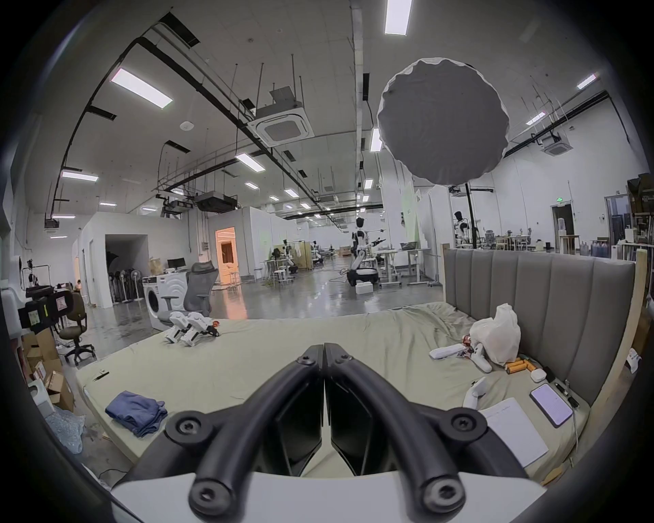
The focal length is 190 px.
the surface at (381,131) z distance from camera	3.4 ft
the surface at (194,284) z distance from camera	6.8 ft
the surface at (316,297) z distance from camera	12.4 ft
